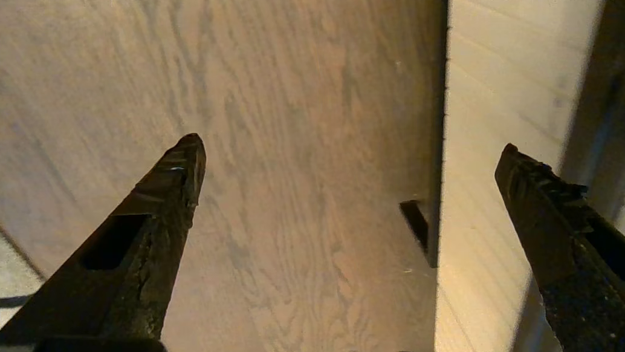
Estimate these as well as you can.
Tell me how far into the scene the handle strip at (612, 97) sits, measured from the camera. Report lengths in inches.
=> 4.8
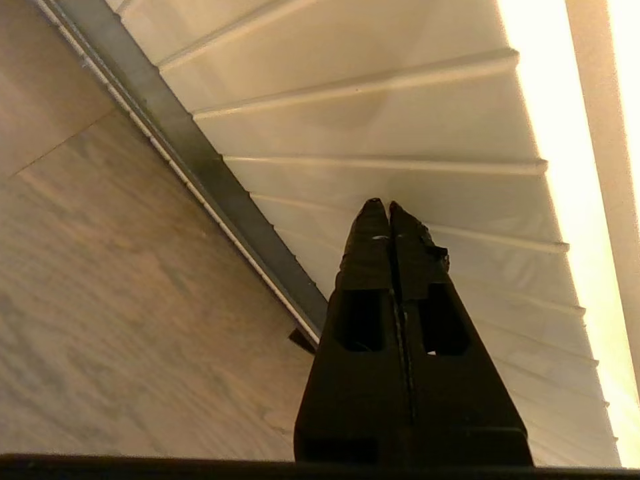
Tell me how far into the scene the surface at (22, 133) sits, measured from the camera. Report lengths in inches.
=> 15.0
